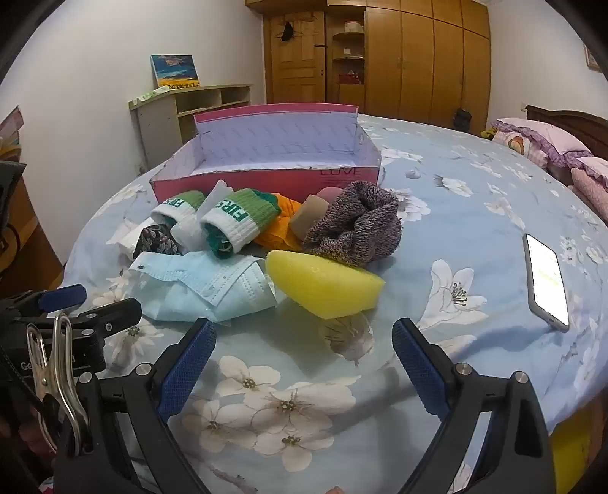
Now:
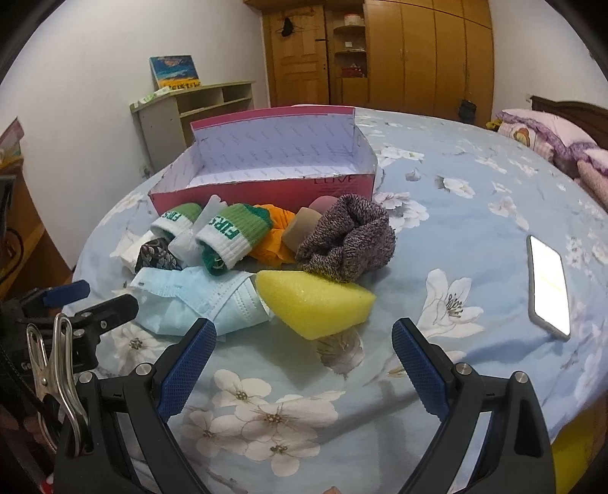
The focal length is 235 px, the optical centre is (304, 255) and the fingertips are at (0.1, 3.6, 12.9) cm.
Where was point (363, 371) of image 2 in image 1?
[373, 358]
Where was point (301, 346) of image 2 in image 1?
[310, 332]
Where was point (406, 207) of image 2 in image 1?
[407, 202]
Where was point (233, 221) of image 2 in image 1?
[241, 204]
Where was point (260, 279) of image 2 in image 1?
[271, 260]
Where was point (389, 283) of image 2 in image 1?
[395, 271]
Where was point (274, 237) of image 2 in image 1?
[280, 224]
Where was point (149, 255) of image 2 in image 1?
[150, 239]
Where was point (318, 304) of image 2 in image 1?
[333, 282]
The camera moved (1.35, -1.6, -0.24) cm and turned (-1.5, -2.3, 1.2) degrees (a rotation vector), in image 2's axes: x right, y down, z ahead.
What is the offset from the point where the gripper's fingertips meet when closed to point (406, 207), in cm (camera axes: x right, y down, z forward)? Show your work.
In image 1: (407, 202)
Lens distortion: too large to triangulate
Estimated depth ≈ 25.4 cm
Right of the camera ≈ 12.0 cm
Down from the camera ≈ -5.6 cm
Offset = (right, down, depth) − fingertips = (12.0, -5.6, 25.4) − (0.1, 3.6, 12.9) = (11.9, -9.2, 12.5) cm
Between the fingers? no
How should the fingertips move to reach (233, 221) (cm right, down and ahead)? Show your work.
In image 1: (241, 204)
Lens distortion: small
Corrected for the turn = (241, 204) rotated by (1.5, 2.3, -1.2) degrees = (250, 199)
Parallax in y = 199 − 221 = -22 px
Pixels from centre = 199 − 255 = -56 px
Depth = (focal length × move down − pixels from centre × move ahead) / parallax = (235 × (-1.6) − (-56) × (-0.24)) / (-22) = (-376 − 13.44) / (-22) = -389.44 / (-22) = 17.7 cm
Right of the camera ≈ -5.6 cm
Down from the camera ≈ -2.7 cm
Offset = (right, down, depth) − fingertips = (-5.6, -2.7, 17.7) − (0.1, 3.6, 12.9) = (-5.7, -6.3, 4.8) cm
Between the fingers? no
